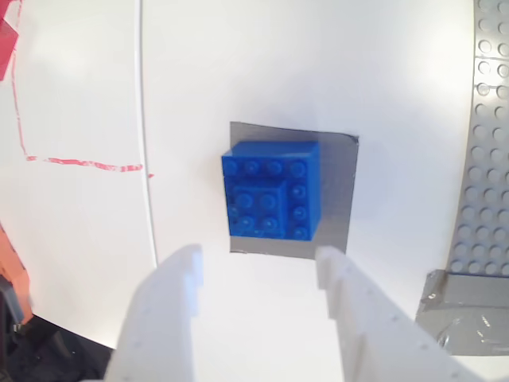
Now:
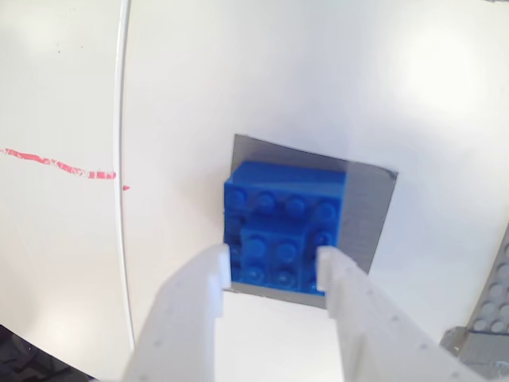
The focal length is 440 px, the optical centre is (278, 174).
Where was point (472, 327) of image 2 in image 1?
[450, 269]
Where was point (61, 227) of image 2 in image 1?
[100, 217]
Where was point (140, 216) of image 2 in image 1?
[164, 197]
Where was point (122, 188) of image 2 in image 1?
[148, 176]
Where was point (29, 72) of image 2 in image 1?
[63, 92]
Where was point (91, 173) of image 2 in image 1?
[123, 167]
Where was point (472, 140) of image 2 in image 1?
[416, 103]
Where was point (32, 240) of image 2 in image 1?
[74, 234]
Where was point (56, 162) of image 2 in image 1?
[93, 163]
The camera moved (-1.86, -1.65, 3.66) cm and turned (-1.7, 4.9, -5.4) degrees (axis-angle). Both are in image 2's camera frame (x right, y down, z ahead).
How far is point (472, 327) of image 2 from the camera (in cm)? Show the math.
In image 1: (450, 269)
Lens distortion: too large to triangulate
Depth by eye ≈ 13.9 cm
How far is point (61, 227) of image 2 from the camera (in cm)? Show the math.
In image 1: (100, 217)
Lens distortion: too large to triangulate
Depth by eye ≈ 16.7 cm
